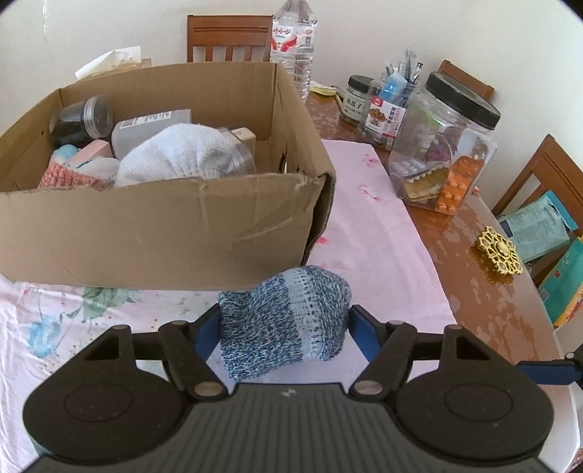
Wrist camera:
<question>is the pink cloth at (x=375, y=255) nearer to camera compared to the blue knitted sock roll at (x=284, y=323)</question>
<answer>No</answer>
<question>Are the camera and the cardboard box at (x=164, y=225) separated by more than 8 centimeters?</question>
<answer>Yes</answer>
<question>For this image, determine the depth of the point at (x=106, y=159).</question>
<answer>18.9 centimeters from the camera.</answer>
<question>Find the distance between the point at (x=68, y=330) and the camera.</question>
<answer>Estimated at 14.7 centimeters.</answer>
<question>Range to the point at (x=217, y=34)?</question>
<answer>Maybe 85.6 centimeters.</answer>
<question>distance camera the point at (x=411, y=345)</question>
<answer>Around 7.9 centimeters.</answer>
